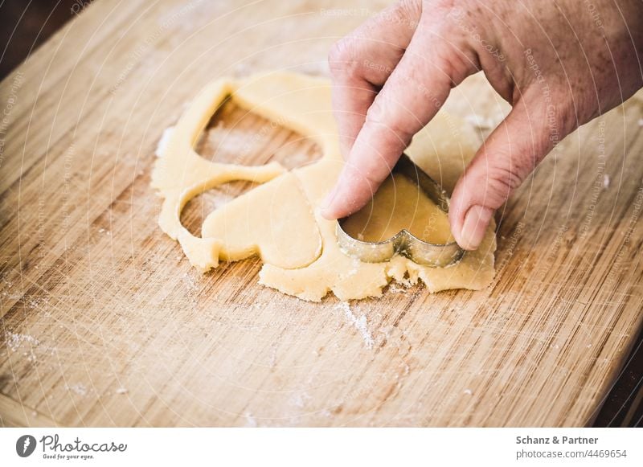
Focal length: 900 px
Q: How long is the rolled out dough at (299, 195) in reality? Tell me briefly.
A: Probably 165 millimetres.
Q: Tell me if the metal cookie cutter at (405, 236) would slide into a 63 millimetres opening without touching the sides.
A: Yep.
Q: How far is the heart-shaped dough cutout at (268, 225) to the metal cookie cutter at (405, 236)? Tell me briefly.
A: roughly 65 millimetres
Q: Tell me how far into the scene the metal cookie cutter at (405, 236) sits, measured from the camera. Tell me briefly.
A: 400 millimetres, roughly.
